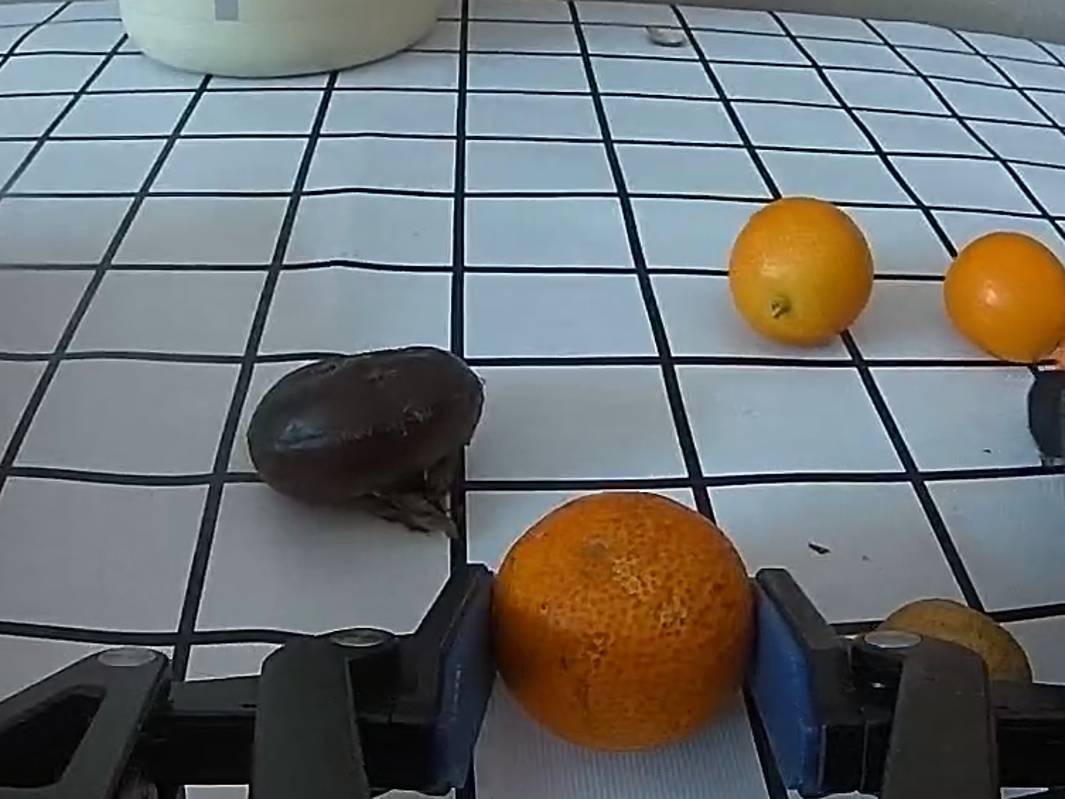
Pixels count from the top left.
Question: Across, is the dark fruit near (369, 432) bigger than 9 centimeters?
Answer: no

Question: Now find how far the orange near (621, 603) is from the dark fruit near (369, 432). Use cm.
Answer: ~6.3 centimeters

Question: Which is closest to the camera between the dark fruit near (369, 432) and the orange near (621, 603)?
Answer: the orange

